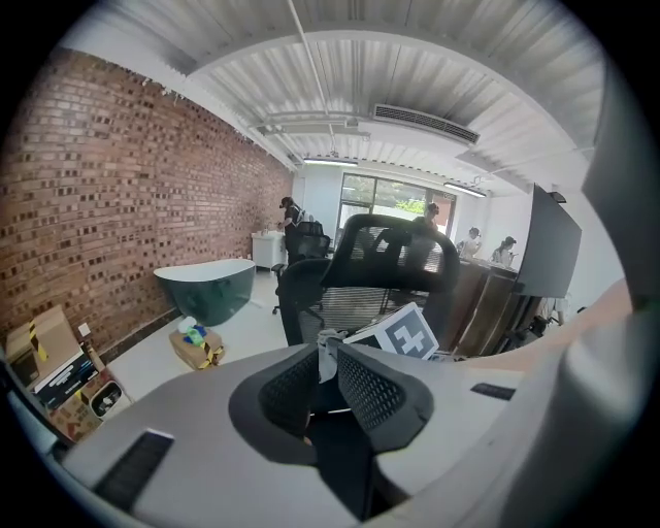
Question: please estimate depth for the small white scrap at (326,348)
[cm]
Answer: About 28.7 cm.

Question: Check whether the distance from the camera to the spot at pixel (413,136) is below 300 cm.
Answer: Yes.

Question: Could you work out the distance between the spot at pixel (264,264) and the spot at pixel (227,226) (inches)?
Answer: About 37.3 in.

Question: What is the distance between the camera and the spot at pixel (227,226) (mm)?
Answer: About 1949 mm.

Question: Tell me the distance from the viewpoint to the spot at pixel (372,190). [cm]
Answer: About 372.3 cm.

